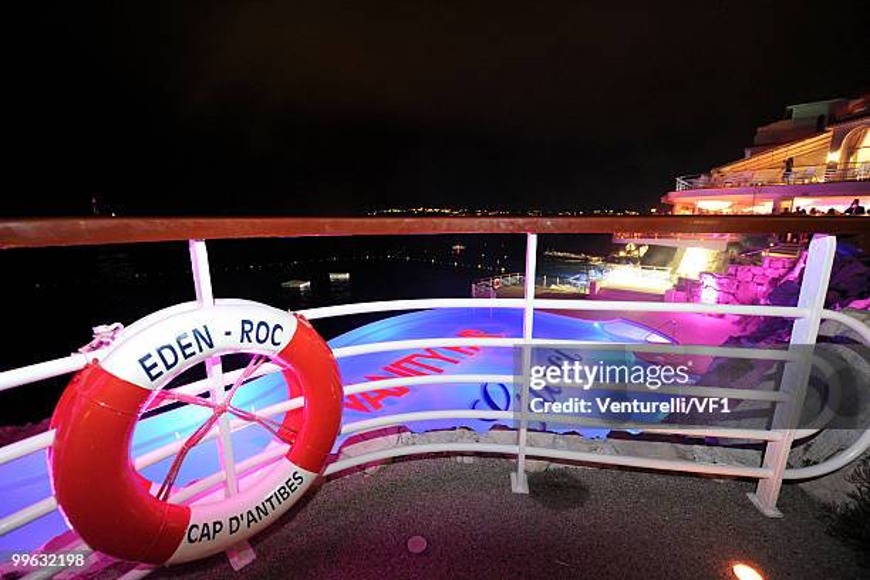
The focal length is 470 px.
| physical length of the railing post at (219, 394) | 0.92 m |
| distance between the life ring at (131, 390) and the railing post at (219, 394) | 0.24 m |
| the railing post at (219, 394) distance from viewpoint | 1.34 m |
